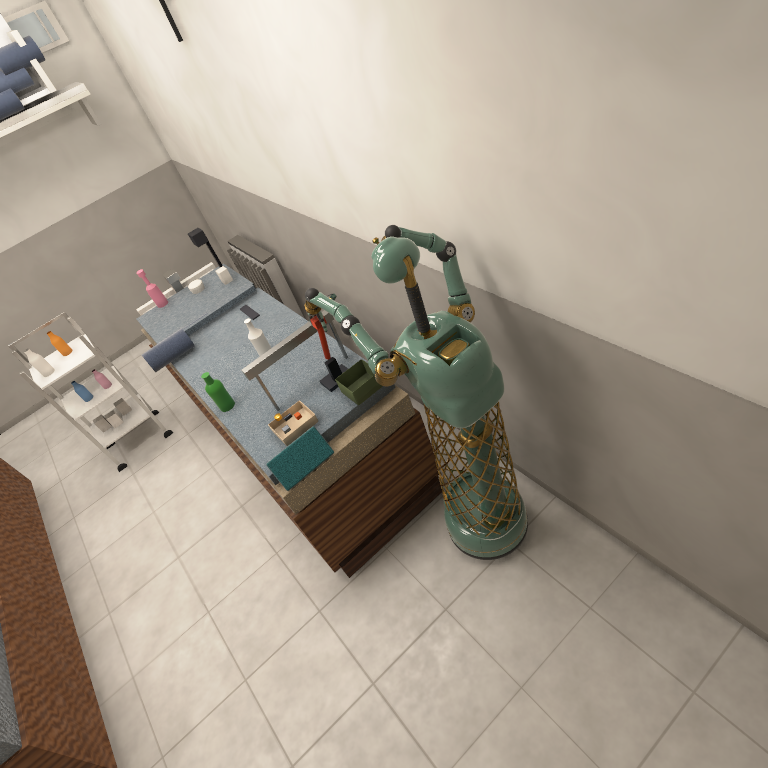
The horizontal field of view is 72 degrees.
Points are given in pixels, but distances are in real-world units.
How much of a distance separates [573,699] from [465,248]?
5.951 feet

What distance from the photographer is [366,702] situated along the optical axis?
2.287 metres

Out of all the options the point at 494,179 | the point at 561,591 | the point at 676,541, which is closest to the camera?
the point at 494,179

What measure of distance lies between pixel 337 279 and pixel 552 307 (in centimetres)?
166.3

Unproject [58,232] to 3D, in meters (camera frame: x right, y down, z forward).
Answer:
(-2.546, -1.185, 4.130)

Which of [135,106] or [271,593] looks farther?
[135,106]

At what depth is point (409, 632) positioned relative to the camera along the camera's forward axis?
8.004ft

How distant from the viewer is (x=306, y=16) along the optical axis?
6.059ft

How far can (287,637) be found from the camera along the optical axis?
2.583 m

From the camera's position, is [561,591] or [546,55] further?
[561,591]

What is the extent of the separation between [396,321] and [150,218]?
282.2cm

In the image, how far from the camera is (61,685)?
7.786 feet

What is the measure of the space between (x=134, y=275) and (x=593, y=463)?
4094 mm

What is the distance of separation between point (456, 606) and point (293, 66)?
2.434 meters

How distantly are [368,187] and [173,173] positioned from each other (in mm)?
2953

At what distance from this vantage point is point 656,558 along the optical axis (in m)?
2.306

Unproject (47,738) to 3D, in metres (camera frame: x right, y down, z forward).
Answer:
(-1.303, 1.373, 2.045)

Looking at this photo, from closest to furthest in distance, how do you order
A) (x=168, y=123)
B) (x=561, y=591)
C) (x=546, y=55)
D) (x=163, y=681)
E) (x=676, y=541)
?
(x=546, y=55) < (x=676, y=541) < (x=561, y=591) < (x=163, y=681) < (x=168, y=123)

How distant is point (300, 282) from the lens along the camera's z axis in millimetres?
3773

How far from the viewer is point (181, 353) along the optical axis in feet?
9.838

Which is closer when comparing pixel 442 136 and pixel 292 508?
pixel 442 136

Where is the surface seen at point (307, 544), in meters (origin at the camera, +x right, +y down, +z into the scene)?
(-0.422, 0.886, 2.915)

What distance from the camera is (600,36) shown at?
44.17 inches
